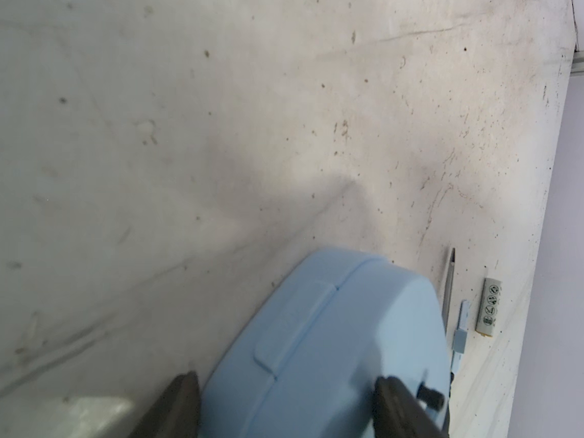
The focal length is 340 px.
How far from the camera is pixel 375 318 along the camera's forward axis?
98 mm

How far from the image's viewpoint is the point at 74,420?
79mm

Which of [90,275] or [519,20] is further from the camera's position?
[519,20]

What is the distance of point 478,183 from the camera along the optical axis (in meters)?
0.274

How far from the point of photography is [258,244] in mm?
110

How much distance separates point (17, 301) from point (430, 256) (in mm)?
208

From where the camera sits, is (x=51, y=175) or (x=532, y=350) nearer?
(x=51, y=175)

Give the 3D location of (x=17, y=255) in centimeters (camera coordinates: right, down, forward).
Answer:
(-5.3, 0.6, 6.6)

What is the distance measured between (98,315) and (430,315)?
103 mm

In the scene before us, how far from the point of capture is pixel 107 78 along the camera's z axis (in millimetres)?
72

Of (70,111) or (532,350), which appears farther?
(532,350)

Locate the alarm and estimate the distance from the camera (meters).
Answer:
[313, 349], 0.096 meters

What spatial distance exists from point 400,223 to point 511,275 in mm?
316

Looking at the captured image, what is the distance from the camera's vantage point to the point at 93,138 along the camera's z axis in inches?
2.82

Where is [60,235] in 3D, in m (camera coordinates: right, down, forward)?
(-0.048, 0.003, 0.071)

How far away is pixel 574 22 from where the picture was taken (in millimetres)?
524

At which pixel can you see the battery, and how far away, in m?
(489,308), 0.321 m

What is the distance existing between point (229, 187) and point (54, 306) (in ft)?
0.159

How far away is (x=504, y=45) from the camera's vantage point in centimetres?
27.5
